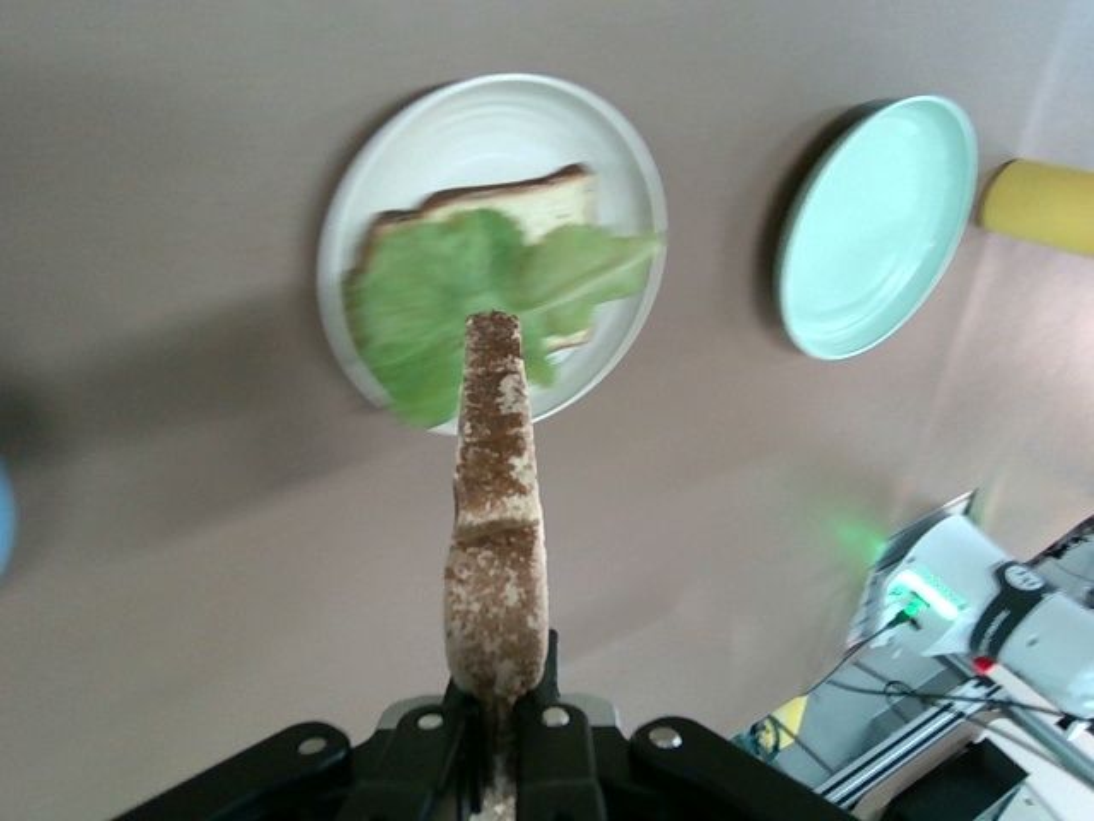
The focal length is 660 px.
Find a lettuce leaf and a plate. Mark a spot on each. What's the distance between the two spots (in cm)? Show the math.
Lettuce leaf: at (435, 274), depth: about 34.9 cm
Plate: at (879, 212), depth: about 51.7 cm
Gap in the image plane: about 33.0 cm
Depth gap = 51.7 - 34.9 = 16.8 cm
Total distance = sqrt(gap in the image plane^2 + depth gap^2) = sqrt(33.0^2 + 16.8^2) = 37.0 cm
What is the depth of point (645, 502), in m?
0.554
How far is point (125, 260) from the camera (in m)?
0.293
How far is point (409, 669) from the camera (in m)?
0.512
